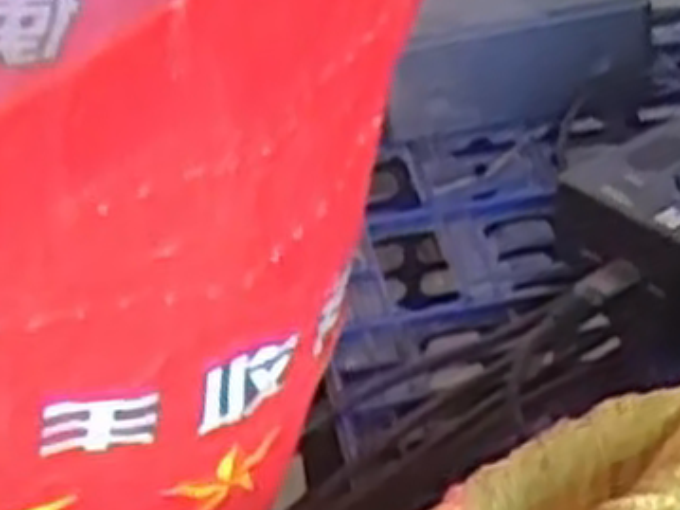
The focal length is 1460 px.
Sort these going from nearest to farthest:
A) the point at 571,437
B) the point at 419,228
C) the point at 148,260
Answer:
the point at 148,260 → the point at 571,437 → the point at 419,228

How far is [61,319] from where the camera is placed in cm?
30.4

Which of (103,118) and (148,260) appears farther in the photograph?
(148,260)

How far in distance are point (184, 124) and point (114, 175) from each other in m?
0.016

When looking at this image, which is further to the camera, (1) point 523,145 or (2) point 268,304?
(1) point 523,145

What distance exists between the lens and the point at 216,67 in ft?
0.877

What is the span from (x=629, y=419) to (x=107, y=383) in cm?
13.4

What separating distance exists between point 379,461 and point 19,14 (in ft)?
0.600

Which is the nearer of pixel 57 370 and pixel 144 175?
pixel 144 175

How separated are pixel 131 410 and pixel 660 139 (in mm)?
277

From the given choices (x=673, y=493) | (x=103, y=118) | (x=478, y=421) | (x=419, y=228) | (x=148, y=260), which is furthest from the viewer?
(x=419, y=228)

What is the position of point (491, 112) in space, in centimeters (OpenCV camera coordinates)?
(6.8, -6.4, 64.8)

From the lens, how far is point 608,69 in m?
0.646

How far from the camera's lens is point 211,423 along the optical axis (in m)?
0.365

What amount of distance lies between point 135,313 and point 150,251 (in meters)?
0.024

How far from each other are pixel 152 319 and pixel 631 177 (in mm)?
255

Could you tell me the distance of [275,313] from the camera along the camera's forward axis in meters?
0.344

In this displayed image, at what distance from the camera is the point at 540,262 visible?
22.62 inches

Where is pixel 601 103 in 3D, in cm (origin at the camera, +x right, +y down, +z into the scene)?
(11.8, -6.8, 64.8)

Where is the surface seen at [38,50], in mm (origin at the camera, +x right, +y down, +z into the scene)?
(-78, -53, 391)

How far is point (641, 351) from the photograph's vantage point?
1.659ft

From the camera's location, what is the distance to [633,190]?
1.694 ft

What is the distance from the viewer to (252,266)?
320 mm
